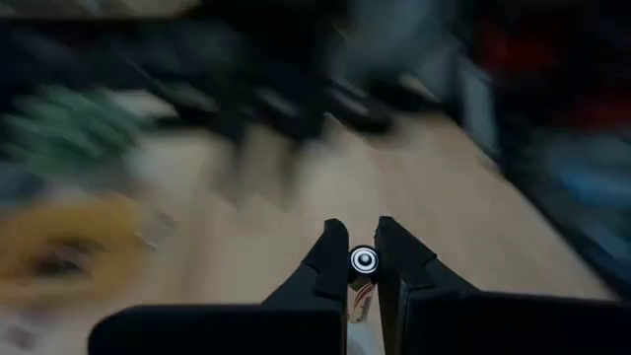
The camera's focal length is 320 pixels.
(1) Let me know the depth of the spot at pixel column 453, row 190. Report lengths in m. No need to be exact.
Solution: 0.48 meters
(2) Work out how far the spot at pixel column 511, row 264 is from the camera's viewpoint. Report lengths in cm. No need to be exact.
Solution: 37 centimeters
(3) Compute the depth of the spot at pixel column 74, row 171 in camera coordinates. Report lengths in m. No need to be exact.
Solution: 0.40 meters
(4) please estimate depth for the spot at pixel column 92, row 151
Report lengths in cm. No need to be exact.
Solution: 40 centimeters
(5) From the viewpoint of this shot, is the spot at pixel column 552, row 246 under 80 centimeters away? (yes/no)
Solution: Yes
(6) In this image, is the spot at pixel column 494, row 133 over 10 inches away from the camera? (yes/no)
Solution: Yes
